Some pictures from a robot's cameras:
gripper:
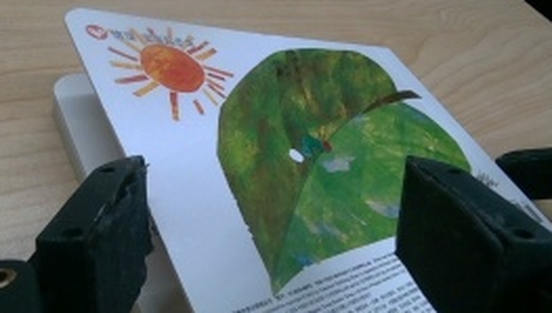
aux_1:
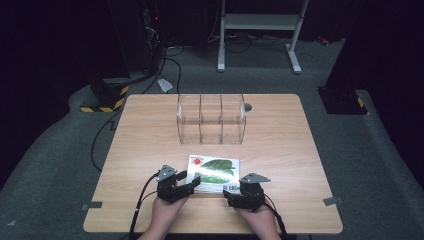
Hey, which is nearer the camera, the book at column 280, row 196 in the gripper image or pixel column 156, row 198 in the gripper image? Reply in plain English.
Of the two, the book at column 280, row 196 in the gripper image and pixel column 156, row 198 in the gripper image, the one nearest the camera is pixel column 156, row 198 in the gripper image.
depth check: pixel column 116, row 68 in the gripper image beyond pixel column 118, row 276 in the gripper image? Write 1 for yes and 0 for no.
1
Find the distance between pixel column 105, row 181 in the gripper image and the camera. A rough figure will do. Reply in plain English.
The depth at pixel column 105, row 181 in the gripper image is 8 cm.
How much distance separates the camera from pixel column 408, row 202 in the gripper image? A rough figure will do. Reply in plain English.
Pixel column 408, row 202 in the gripper image appears at a camera distance of 10 cm.
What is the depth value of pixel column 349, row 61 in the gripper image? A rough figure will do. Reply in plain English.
Seen from the camera, pixel column 349, row 61 in the gripper image lies at a depth of 22 cm.
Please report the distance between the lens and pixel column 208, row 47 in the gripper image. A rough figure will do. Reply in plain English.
Pixel column 208, row 47 in the gripper image has a depth from the camera of 18 cm.
